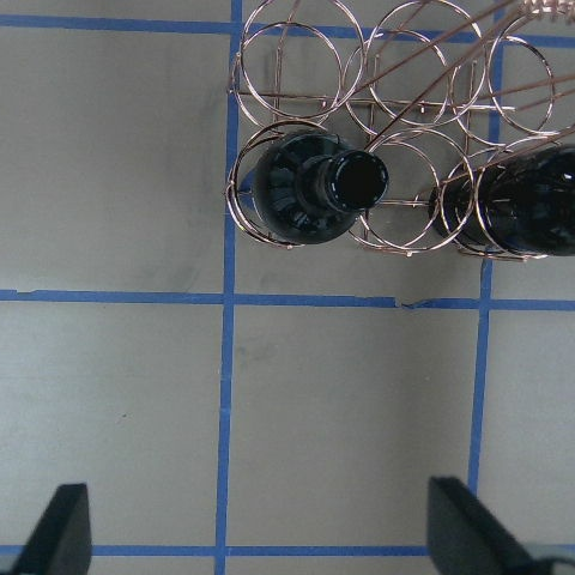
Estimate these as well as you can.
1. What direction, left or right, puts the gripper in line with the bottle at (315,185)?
right
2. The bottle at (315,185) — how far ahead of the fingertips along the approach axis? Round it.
5 in
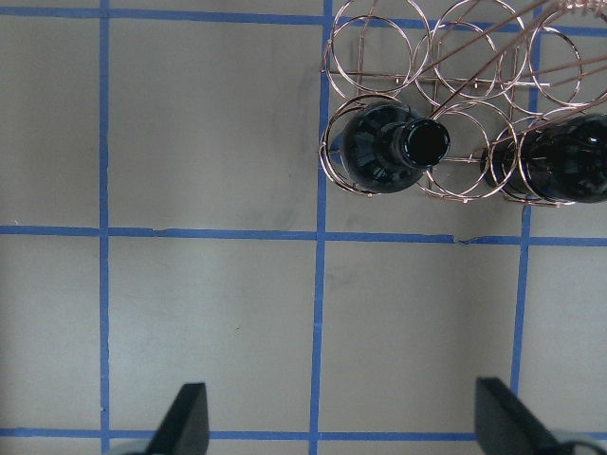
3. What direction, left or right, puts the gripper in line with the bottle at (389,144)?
right
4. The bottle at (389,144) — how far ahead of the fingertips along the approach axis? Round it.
5 in
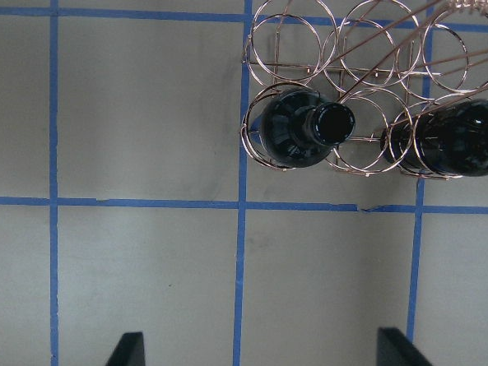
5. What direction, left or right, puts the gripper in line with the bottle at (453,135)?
right
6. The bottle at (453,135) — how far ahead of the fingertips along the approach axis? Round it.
8 in
